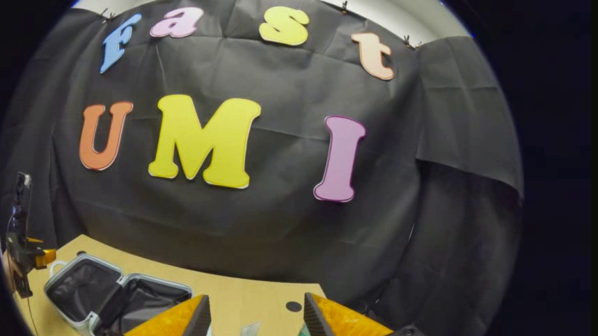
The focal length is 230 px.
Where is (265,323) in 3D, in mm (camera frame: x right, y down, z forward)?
(-76, 505, 514)

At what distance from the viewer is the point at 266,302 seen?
0.625m

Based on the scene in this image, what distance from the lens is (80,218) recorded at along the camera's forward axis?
2.151 ft

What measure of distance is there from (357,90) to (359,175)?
1.215 ft

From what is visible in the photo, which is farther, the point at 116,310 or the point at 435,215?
the point at 435,215

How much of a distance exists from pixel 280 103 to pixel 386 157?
45.5 centimetres

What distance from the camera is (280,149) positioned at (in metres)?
0.747

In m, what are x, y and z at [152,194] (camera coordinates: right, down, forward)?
(-0.530, 0.087, 0.705)

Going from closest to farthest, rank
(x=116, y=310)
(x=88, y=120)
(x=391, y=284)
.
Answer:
(x=116, y=310) < (x=88, y=120) < (x=391, y=284)

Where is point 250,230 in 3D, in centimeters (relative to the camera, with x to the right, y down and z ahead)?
(-16.0, 23.8, 73.5)

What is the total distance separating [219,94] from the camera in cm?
73.6

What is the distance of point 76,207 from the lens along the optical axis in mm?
651

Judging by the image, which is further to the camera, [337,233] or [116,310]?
[337,233]

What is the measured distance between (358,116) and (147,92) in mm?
800

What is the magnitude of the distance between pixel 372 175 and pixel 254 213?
0.464 meters

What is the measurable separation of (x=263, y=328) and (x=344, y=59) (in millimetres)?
1112

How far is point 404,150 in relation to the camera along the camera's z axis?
90.4cm

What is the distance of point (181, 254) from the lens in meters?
0.715

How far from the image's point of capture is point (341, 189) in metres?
0.776

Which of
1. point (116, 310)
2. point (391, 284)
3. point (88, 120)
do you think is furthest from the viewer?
point (391, 284)

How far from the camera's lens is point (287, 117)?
2.490 ft

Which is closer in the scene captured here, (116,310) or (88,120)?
(116,310)

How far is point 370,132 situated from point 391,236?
1.565 feet
